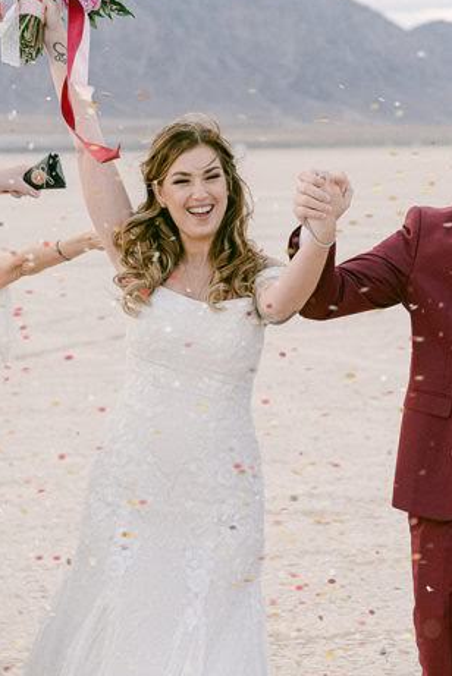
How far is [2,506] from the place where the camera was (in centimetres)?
1009

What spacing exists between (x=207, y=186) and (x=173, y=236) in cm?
19

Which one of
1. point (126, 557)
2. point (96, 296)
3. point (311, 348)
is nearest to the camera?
point (126, 557)

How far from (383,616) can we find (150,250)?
3.43m

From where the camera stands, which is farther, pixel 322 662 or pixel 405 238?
pixel 322 662

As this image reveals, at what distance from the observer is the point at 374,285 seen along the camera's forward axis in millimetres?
4567

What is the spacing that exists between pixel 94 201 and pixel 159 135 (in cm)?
29

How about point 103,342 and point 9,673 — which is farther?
point 103,342

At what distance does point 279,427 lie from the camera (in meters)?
12.8

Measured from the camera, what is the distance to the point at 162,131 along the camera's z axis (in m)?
4.89

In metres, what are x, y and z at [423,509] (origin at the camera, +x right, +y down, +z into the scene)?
(0.58, 0.51, 4.50)

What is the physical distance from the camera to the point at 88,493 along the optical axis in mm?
4723

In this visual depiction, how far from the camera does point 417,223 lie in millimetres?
4629

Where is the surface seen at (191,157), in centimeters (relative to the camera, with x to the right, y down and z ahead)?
(-11, -56, 474)

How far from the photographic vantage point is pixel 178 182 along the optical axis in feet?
15.5

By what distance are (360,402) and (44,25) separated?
933cm

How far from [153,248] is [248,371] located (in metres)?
0.49

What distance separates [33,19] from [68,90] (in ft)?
0.87

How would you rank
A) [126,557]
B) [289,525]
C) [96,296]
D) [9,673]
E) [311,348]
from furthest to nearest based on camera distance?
[96,296] → [311,348] → [289,525] → [9,673] → [126,557]

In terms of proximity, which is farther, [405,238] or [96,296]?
[96,296]

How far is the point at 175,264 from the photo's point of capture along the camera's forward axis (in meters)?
4.76

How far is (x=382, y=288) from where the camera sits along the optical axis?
15.0ft

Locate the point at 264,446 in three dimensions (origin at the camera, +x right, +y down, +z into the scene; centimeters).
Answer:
(31, 86, 1211)
